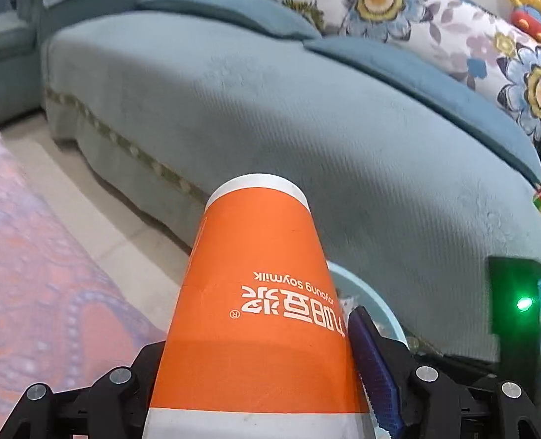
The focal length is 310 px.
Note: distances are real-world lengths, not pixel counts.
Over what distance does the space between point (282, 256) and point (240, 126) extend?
363mm

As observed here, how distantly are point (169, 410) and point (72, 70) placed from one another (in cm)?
88.8

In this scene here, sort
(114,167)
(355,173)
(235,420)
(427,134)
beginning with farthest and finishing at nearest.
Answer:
(114,167) → (427,134) → (355,173) → (235,420)

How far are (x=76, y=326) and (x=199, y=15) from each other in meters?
0.937

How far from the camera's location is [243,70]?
469 millimetres

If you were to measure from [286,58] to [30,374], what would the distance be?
2.068 feet

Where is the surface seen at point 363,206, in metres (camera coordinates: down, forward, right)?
(-0.018, 0.386, 0.121)

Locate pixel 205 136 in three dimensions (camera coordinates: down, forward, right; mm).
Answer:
(-135, 472, -104)

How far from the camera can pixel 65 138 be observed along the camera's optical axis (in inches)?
32.17

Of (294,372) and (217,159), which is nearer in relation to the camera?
(294,372)

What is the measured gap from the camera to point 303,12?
2.663 ft

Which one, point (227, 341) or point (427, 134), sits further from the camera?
point (427, 134)

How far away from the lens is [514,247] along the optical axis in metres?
0.321

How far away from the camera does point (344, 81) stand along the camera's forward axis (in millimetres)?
530

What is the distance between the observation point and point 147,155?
577 millimetres

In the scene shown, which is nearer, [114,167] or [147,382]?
[147,382]

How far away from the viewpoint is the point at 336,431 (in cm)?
5.8

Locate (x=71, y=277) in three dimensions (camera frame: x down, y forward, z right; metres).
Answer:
(0.032, 0.147, -0.116)

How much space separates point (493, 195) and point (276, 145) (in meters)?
0.346

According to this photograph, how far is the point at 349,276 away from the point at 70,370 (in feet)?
1.208

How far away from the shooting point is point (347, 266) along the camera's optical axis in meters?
0.445

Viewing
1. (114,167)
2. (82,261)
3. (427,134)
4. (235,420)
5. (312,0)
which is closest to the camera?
(235,420)

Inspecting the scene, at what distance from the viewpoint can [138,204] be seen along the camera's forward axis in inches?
27.00
